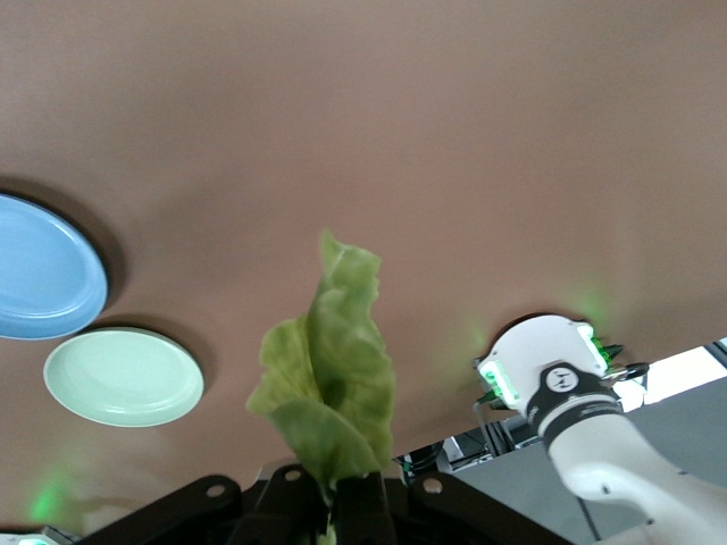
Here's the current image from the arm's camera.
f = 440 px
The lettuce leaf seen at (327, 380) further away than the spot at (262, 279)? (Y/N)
N
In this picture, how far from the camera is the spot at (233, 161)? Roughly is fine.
46 centimetres
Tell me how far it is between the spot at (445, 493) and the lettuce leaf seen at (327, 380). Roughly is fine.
4 centimetres
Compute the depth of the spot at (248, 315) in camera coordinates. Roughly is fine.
59 centimetres
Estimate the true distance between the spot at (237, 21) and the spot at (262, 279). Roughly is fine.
29 centimetres
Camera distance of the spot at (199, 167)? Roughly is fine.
46 centimetres
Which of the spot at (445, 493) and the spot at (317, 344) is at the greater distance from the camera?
The spot at (317, 344)
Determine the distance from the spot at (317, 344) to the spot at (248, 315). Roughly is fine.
48 centimetres
